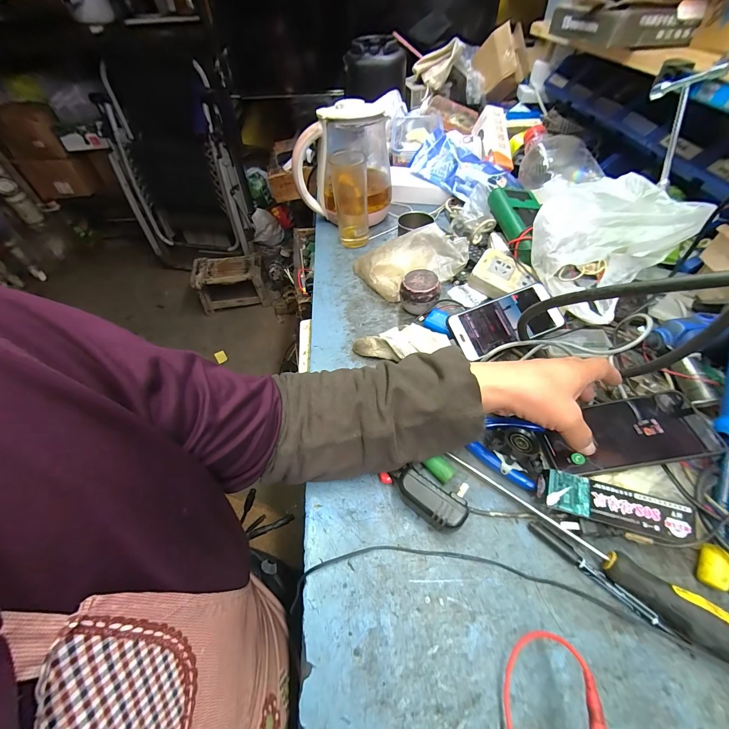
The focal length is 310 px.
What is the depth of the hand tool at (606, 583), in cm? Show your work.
Edge pixels: (529, 522), (673, 636)
Actual size parallel to the image plane ~ 16.9 cm
Apparent size = sqrt((673 - 529)**2 + (636 - 522)**2) = 184 px
Depth = focal length * actual size / apparent size = 310 * 16.9 / 184 = 28.5 cm
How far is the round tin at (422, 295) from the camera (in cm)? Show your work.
Edge pixels: (419, 269), (419, 315)
Actual size parallel to the image plane ~ 7.3 cm
Apparent size = 315 - 269 = 46 px
Depth = focal length * actual size / apparent size = 310 * 7.3 / 46 = 49.2 cm
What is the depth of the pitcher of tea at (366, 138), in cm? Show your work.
Edge pixels: (336, 101), (335, 224)
Actual size parallel to the image plane ~ 24.3 cm
Apparent size = sqrt((336 - 335)**2 + (224 - 101)**2) = 123 px
Depth = focal length * actual size / apparent size = 310 * 24.3 / 123 = 61.2 cm
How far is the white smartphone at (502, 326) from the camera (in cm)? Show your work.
Edge pixels: (459, 347), (556, 308)
Actual size parallel to the image plane ~ 15.0 cm
Apparent size = sqrt((556 - 459)**2 + (347 - 308)**2) = 105 px
Depth = focal length * actual size / apparent size = 310 * 15.0 / 105 = 44.3 cm
